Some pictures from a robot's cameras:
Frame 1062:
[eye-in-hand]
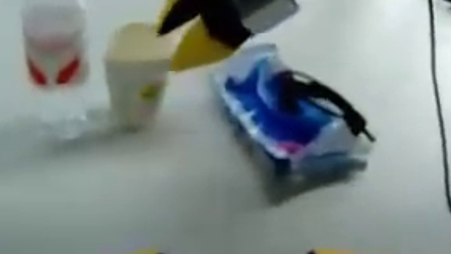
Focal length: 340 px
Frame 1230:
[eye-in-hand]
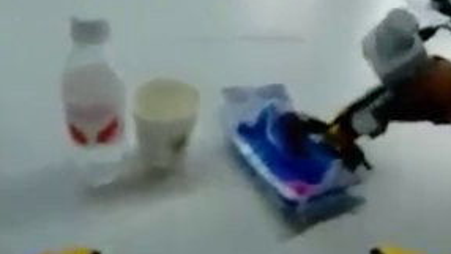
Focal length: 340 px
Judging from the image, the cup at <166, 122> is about 0.096m long.
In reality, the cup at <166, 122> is 0.056m wide.
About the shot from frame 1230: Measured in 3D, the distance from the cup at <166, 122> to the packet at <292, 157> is 0.156m.
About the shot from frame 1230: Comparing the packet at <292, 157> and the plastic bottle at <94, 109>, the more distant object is the packet.
